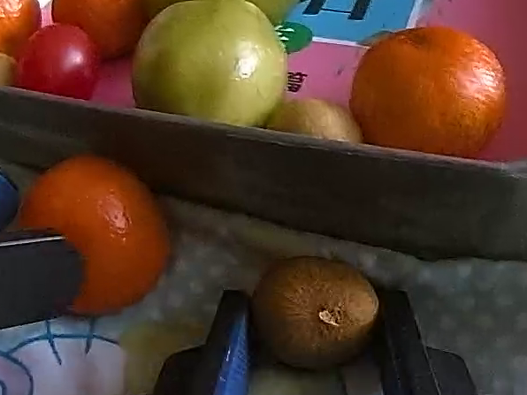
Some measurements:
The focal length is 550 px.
Someone meant to say 'the left one' of the kiwi at x=312, y=309 and the red tomato at x=57, y=62, as the camera sees them, but said 'the right one' by mistake. Which did they intend, the red tomato at x=57, y=62 or the kiwi at x=312, y=309?
the red tomato
Picture a shutter sliding up over the image from the bottom. Which gets covered first: the red tomato at x=57, y=62 or the kiwi at x=312, y=309?
the kiwi
After a left-right mirror of this image, would the red tomato at x=57, y=62 sit in the right or left half?
right
With y growing downward, would a filter keeping objects whose y is smaller than the y of the red tomato at x=57, y=62 keep the kiwi at x=312, y=309?
no
